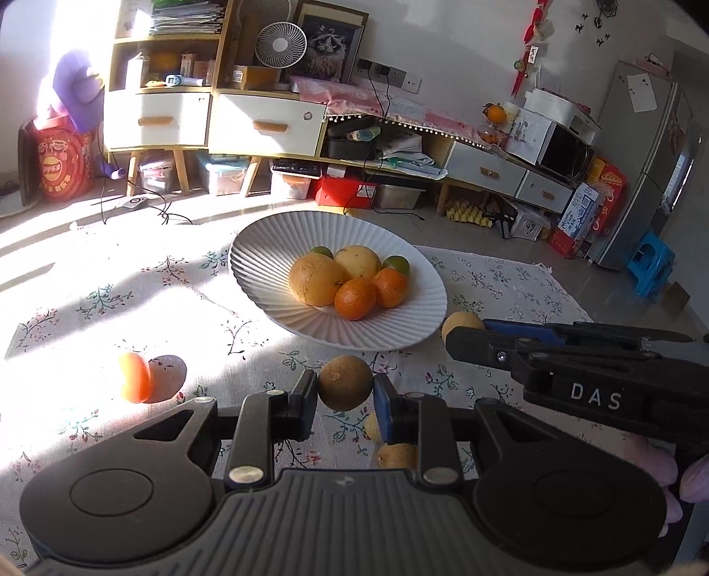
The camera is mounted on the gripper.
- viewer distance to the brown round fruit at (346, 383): 13.4 centimeters
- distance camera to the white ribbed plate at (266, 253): 30.9 centimeters
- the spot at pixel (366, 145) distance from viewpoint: 105.3 centimeters
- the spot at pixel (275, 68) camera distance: 86.8 centimeters
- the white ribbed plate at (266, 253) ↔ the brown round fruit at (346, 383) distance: 20.7 centimeters
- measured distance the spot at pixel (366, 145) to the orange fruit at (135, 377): 108.0 centimeters
